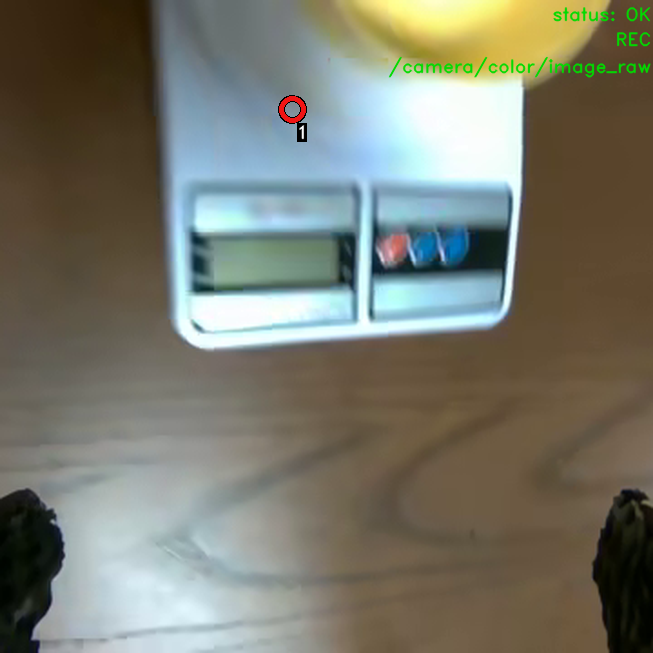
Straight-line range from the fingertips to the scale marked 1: 0.173 metres.
